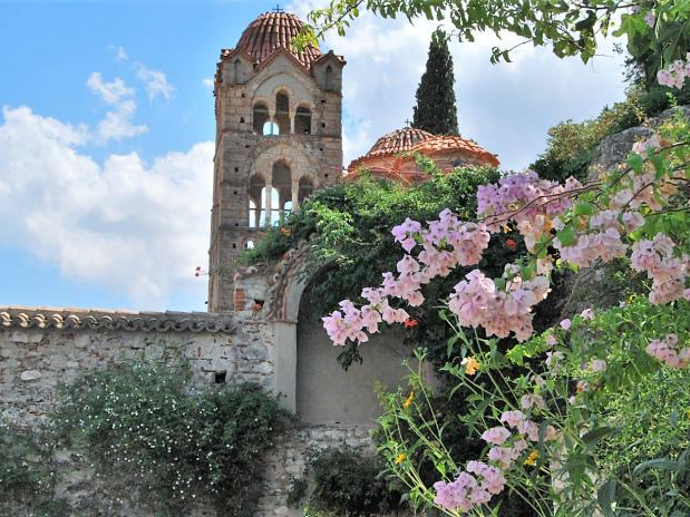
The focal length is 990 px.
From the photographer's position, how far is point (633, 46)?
400 centimetres

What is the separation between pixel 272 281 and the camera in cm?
1192

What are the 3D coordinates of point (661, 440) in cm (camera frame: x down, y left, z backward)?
(89, -154, -481)

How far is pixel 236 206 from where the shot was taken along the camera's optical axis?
92.6ft

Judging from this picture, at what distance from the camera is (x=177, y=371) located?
1132cm

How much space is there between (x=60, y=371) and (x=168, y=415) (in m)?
1.37

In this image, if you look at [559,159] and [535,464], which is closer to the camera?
[535,464]

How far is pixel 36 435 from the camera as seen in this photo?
10.9 metres

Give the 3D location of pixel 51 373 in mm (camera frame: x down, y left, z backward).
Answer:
(1292, 3283, -11060)

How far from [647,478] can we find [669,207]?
3.53m

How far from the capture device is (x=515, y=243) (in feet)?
36.3

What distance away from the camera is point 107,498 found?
1076 centimetres

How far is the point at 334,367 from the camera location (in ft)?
41.1

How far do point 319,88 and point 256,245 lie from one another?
17.0 metres

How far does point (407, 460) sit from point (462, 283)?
111 inches

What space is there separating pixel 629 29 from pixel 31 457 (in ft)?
29.2

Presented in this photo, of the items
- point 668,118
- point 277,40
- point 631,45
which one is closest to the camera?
point 631,45

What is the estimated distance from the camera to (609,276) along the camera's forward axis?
9.57m

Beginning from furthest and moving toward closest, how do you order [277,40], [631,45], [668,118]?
[277,40], [668,118], [631,45]

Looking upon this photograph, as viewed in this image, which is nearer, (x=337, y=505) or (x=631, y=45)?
(x=631, y=45)

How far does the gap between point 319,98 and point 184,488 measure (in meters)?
19.4

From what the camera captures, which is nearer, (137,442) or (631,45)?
(631,45)

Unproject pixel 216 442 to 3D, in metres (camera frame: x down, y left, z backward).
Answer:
(2.02, 1.41, -10.82)
